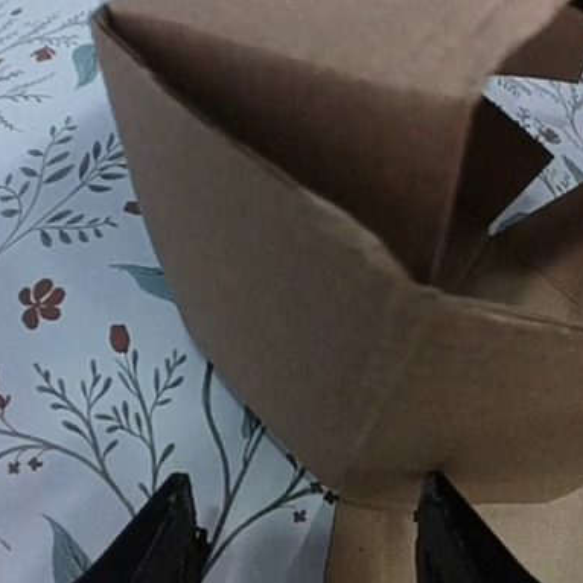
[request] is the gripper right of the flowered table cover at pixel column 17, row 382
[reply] Yes.
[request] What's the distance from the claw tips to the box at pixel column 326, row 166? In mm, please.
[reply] ~69 millimeters.
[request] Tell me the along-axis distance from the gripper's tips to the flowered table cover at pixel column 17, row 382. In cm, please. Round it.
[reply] ~4 centimeters.
